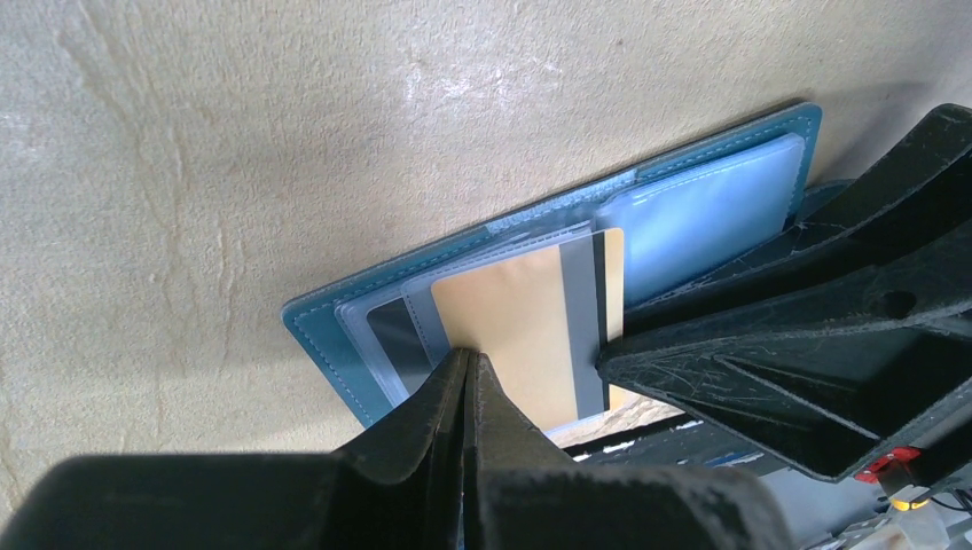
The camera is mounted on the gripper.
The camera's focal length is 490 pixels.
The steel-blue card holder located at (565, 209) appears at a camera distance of 133 mm.
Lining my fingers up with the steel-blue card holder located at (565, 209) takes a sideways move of 27 mm right.
